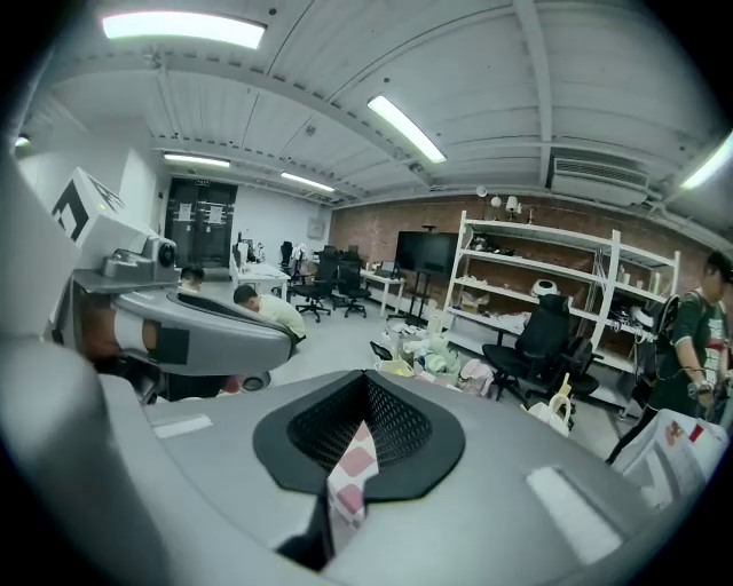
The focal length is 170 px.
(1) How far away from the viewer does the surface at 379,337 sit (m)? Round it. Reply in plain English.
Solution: 2.4 meters, roughly.
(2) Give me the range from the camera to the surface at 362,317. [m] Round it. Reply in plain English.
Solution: Somewhere near 3.0 meters.
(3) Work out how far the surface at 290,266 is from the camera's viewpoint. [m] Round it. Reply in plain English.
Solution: Roughly 3.7 meters from the viewpoint.
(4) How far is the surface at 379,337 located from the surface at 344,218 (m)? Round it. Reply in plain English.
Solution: That's roughly 3.9 meters.
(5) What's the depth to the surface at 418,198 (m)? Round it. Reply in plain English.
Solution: Depth: 3.2 meters.
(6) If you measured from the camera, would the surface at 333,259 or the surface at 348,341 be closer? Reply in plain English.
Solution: The surface at 348,341 is closer to the camera.
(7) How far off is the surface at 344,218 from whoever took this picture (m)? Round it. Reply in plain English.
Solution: It's 5.0 meters away.
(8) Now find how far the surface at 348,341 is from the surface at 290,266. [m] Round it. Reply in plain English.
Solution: Just about 2.5 meters.
